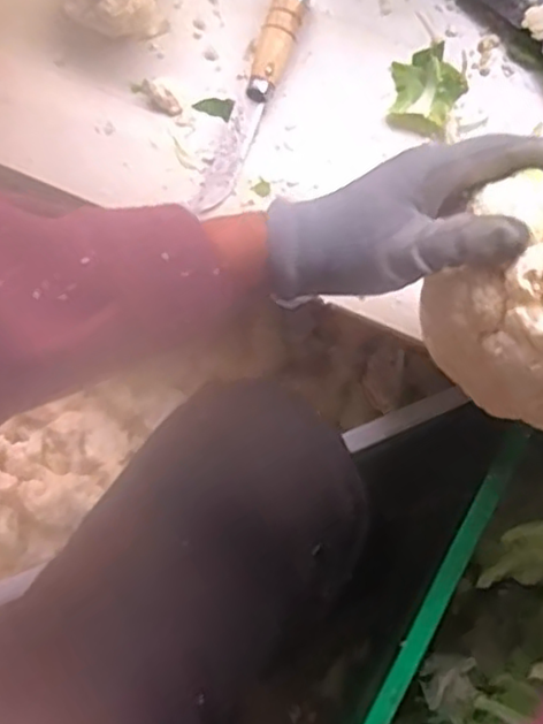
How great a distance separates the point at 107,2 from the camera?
0.54m

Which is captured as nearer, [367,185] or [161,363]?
[367,185]

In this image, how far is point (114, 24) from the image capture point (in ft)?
1.83

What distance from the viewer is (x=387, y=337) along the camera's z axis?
634mm

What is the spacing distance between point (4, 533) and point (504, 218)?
47.7 centimetres

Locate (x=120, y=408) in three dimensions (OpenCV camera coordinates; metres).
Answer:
(-0.131, 0.040, 0.688)

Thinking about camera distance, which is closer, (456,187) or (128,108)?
(456,187)

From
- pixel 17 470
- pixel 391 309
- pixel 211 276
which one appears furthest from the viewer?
pixel 17 470

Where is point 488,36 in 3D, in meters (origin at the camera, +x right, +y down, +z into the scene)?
(0.161, -0.242, 0.574)

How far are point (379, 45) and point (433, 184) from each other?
9.67 inches

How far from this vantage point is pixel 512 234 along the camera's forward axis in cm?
36.9

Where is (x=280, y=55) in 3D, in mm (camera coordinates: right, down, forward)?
(7, -220, 563)

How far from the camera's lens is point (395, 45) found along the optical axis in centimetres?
58.1

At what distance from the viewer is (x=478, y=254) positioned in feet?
1.23

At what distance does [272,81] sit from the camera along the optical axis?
0.56 metres

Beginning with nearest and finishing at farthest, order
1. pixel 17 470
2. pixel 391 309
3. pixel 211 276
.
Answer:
pixel 211 276 < pixel 391 309 < pixel 17 470

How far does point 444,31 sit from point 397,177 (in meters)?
0.26

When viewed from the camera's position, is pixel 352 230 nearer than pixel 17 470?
Yes

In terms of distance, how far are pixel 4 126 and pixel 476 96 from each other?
0.35 m

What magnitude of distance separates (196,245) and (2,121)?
0.964 ft

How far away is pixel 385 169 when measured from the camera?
0.40 meters

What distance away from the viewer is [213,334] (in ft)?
2.18
